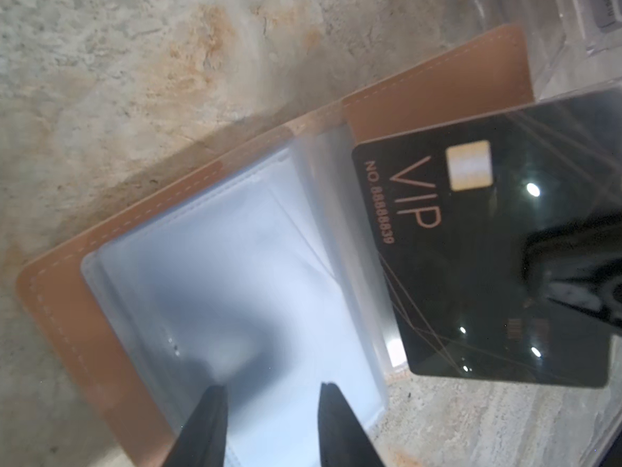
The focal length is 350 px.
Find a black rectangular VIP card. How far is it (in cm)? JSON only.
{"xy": [465, 186], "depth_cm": 10.1}
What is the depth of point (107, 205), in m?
0.09
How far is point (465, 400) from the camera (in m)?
0.18
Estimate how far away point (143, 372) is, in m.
0.10
